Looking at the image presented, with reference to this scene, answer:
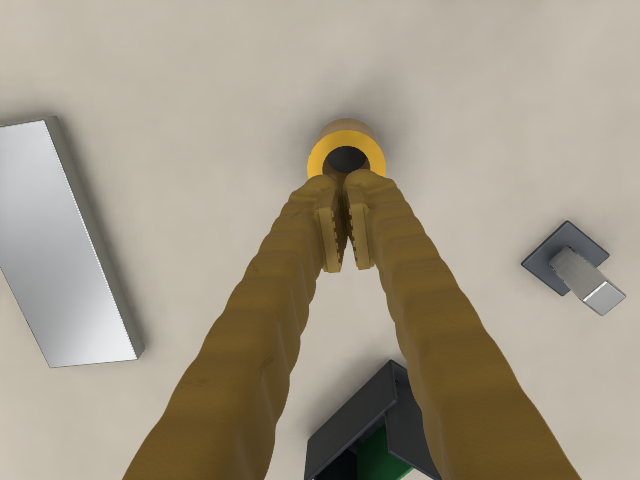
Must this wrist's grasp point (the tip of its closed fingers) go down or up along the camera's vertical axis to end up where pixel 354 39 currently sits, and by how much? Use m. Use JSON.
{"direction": "up", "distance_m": 0.125}

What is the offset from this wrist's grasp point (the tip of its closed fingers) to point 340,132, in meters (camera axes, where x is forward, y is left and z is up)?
(0.052, 0.000, 0.055)

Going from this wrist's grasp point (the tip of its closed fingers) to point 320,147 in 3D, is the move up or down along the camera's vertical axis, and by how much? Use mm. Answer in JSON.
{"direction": "up", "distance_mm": 46}

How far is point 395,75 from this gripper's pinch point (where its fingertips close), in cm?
13.8

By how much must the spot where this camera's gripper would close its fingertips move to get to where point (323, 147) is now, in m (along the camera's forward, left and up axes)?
(0.057, 0.011, 0.046)

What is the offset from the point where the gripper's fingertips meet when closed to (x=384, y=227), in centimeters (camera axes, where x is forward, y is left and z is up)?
(-6.3, -1.1, -0.9)

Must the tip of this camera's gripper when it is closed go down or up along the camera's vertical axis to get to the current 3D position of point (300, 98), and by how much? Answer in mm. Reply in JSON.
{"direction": "up", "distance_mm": 90}

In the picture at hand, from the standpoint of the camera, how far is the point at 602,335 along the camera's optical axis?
393 millimetres

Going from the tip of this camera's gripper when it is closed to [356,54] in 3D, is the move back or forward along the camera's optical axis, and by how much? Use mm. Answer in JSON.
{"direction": "forward", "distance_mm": 79}

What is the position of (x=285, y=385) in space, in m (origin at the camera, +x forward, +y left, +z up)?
(0.126, 0.010, -0.041)

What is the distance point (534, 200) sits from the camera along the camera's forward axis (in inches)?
13.67

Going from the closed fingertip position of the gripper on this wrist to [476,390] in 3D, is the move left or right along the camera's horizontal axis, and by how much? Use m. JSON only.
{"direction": "right", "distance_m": 0.017}

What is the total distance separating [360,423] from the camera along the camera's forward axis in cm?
38.6

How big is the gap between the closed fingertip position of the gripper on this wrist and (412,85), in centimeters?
13.9

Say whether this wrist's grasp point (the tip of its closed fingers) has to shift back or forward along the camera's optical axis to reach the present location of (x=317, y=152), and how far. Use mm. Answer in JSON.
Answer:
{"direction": "forward", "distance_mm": 58}

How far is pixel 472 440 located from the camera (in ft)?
0.249

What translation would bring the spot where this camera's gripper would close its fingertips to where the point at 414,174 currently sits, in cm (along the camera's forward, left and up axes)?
(11.1, -6.0, 3.7)

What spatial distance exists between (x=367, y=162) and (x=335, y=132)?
1.96 inches

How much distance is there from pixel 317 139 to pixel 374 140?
41 millimetres

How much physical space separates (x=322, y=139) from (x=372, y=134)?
40 mm
